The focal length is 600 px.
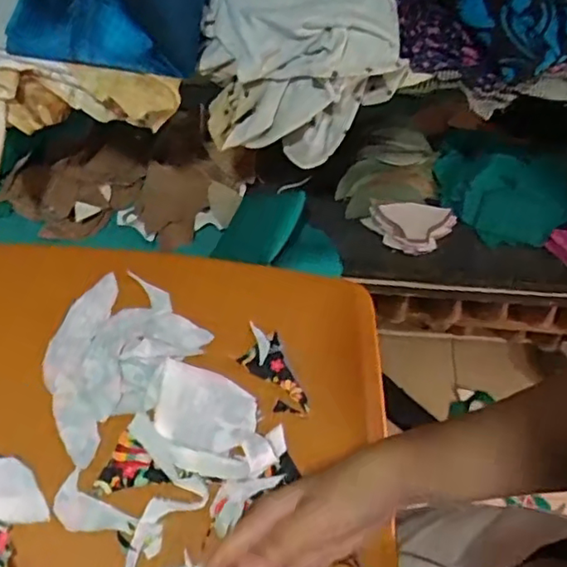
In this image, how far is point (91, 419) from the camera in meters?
0.551

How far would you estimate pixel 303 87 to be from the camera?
55.0 centimetres

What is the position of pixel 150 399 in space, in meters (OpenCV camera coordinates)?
(-0.124, 0.107, 0.564)

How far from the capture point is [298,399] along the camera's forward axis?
581 mm

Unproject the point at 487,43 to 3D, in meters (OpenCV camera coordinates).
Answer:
(0.180, -0.213, 0.533)

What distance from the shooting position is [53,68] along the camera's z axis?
0.529m

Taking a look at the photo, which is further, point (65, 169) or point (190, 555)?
point (65, 169)

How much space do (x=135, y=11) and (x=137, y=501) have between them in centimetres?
42.5

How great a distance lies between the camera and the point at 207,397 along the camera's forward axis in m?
0.551

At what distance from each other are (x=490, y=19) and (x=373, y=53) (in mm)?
108

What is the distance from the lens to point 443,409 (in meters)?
1.341

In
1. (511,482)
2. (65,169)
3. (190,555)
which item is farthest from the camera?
(65,169)

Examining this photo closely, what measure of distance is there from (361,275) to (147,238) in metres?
0.277

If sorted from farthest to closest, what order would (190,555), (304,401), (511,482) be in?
(304,401), (190,555), (511,482)

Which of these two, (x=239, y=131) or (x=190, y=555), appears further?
(x=239, y=131)

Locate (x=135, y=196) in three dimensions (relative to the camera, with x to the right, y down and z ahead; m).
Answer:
(-0.200, -0.117, 0.793)

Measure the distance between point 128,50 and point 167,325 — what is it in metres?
0.268

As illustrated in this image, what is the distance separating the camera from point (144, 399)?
1.855 ft

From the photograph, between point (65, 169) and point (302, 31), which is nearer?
point (302, 31)

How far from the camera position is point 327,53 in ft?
1.689

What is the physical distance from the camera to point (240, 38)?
53.0 cm

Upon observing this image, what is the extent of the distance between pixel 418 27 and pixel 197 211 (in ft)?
1.162

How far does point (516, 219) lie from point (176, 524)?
0.558 meters
